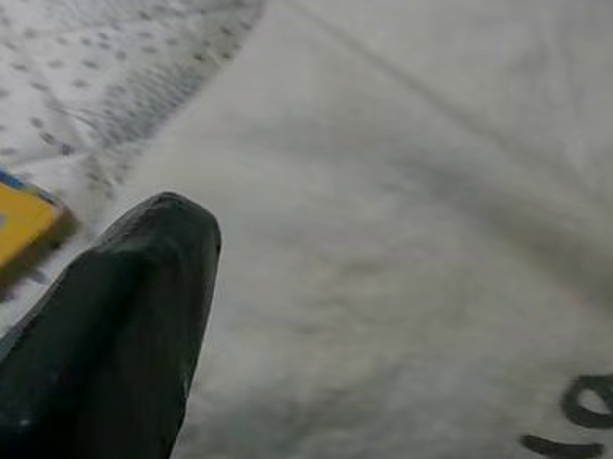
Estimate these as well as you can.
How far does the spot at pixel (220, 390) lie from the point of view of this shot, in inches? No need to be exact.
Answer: 7in
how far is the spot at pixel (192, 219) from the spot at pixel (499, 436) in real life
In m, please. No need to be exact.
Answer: 0.10m
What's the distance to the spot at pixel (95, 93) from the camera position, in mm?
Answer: 364mm
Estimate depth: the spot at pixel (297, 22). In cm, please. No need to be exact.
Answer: 23cm
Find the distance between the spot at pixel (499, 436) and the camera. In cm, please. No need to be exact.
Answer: 15cm
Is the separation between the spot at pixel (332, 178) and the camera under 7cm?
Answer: No
